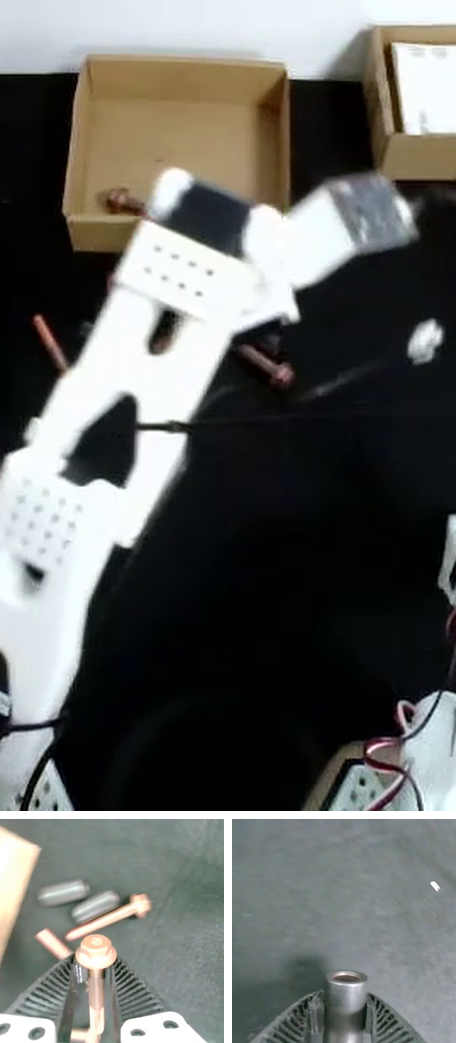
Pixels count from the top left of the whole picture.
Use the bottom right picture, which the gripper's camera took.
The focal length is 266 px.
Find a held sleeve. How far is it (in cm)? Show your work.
Pixel: (346, 1017)
Edge pixels: (325, 1015), (365, 1015)
Apparent span = 365 − 325 = 40 px
Real span ≈ 1.8 cm
Distance = focal length × real span ÷ apparent span = 266 × 1.8 ÷ 40 = 12.0 cm
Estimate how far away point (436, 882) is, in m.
0.165
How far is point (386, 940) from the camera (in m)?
0.159
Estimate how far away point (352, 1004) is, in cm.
11.5
